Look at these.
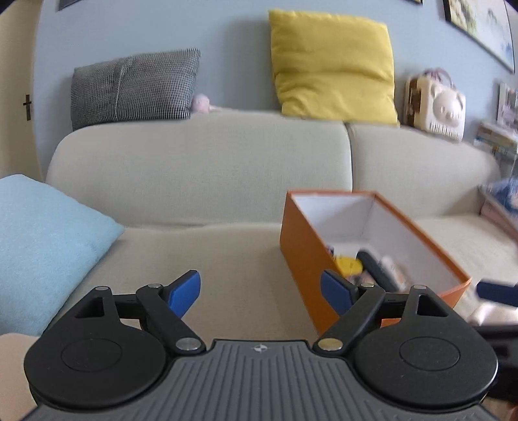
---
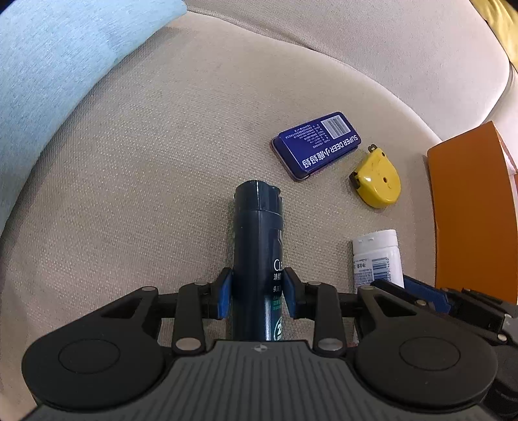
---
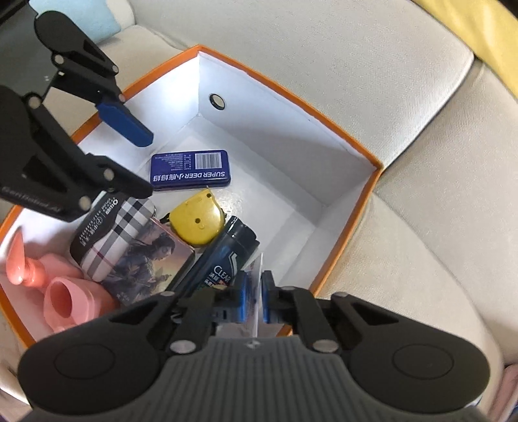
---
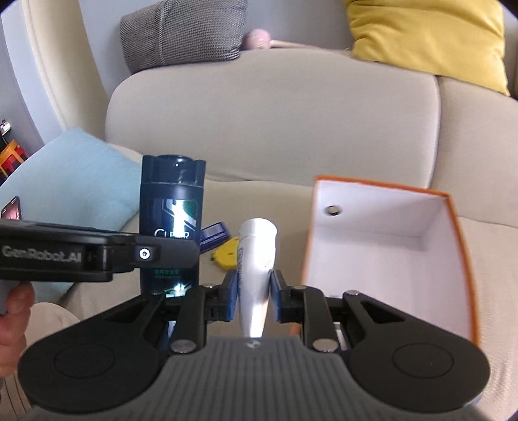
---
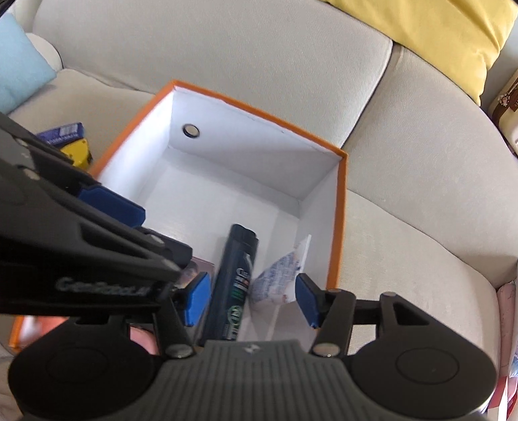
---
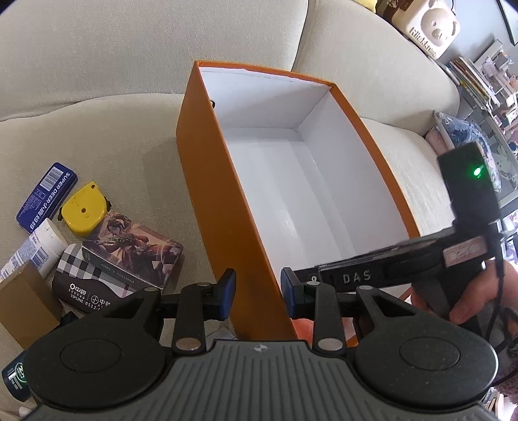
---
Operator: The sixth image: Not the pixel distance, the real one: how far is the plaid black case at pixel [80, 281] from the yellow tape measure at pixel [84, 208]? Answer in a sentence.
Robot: It comes to 7.4 cm.
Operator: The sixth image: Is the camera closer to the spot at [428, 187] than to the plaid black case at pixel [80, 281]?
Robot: No
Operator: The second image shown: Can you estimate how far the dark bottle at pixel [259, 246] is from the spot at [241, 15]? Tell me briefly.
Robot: Roughly 33.4 cm in a straight line.
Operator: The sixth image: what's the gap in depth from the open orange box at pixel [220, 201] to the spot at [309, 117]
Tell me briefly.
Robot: Around 17.0 cm deeper.
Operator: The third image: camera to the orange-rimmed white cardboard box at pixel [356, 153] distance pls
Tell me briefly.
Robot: Somewhere near 21.3 cm.
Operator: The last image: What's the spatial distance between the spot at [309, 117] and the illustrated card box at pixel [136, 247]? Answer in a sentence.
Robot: It's about 31.2 cm.
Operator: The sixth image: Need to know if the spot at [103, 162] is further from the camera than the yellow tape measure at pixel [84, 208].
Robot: Yes
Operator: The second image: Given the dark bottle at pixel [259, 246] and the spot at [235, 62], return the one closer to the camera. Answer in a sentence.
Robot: I'd say the dark bottle at pixel [259, 246].
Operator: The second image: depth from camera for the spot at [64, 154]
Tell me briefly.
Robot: 14.2 cm from the camera.
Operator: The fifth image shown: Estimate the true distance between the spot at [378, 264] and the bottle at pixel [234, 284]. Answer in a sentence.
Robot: It comes to 23.4 cm.
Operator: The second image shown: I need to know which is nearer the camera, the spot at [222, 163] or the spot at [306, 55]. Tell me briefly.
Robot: The spot at [222, 163].
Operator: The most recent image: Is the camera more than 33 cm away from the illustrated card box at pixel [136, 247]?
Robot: No
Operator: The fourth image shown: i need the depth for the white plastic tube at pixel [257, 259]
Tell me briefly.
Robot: Estimated at 13.0 cm.
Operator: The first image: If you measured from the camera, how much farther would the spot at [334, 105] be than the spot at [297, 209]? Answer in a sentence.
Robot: It's 22.6 cm farther away.
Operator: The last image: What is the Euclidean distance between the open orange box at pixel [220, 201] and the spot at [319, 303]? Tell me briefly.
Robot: Around 12.3 cm, point to point.
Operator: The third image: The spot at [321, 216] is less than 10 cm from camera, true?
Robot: No
